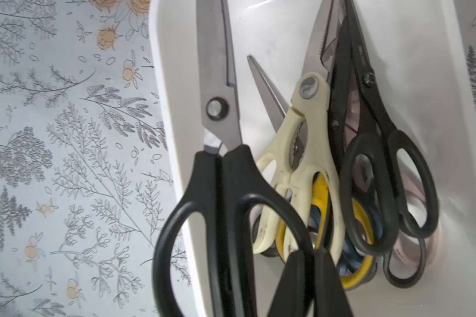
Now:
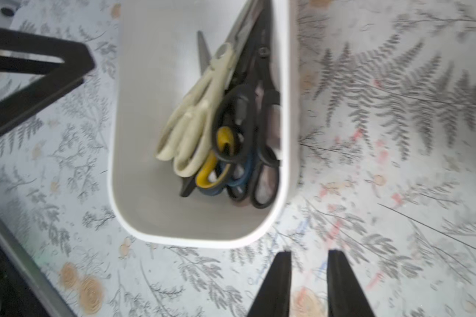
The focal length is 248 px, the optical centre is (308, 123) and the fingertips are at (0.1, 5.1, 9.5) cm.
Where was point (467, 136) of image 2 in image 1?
out of view
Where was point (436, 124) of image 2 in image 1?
out of view
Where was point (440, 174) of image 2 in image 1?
out of view
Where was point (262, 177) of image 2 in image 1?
[394, 245]
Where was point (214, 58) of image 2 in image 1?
[298, 97]
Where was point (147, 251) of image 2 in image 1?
out of view
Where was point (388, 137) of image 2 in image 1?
out of view
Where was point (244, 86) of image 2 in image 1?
[365, 138]
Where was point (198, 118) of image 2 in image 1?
[305, 192]
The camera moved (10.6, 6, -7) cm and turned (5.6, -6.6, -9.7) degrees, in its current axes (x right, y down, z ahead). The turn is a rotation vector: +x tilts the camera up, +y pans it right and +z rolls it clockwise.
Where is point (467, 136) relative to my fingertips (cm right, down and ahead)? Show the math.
In image 1: out of view, so can't triangulate
Estimated depth ~ 20.2 cm
Right of the camera = (x - centre x) * depth / focal length = (467 - 308) * 20.2 / 248 = 13.0 cm
Down from the camera = (y - centre y) * depth / focal length = (136 - 123) * 20.2 / 248 = 1.1 cm
From the fingertips = (right, down, depth) - fingertips = (13.0, 1.1, 20.2) - (0.1, 5.1, 9.5) = (12.9, -4.0, 10.7) cm
Would closing now pinch that exact spot? no
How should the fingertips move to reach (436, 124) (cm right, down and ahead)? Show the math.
In image 1: out of view, so can't triangulate
Estimated depth ~ 20.8 cm
Right of the camera = (x - centre x) * depth / focal length = (436 - 308) * 20.8 / 248 = 10.7 cm
Down from the camera = (y - centre y) * depth / focal length = (124 - 123) * 20.8 / 248 = 0.1 cm
From the fingertips = (right, down, depth) - fingertips = (10.7, 0.1, 20.8) - (0.1, 5.1, 9.5) = (10.6, -5.0, 11.3) cm
Would closing now pinch that exact spot? no
